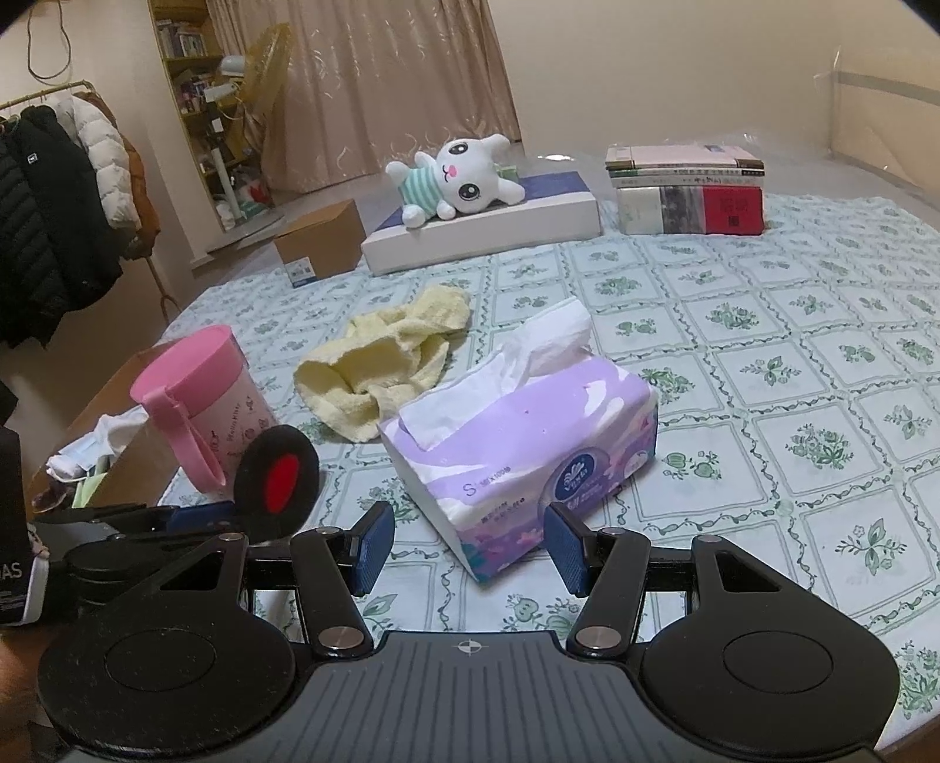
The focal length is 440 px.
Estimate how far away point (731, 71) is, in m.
0.96
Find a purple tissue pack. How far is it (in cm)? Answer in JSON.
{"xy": [529, 435], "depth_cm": 21.5}
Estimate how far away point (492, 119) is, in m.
1.77
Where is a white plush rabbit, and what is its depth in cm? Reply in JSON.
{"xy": [465, 182], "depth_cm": 57.2}
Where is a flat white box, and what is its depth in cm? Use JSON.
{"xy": [482, 229], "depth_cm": 59.6}
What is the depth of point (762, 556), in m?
0.19
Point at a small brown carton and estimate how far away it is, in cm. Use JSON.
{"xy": [321, 241], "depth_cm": 68.7}
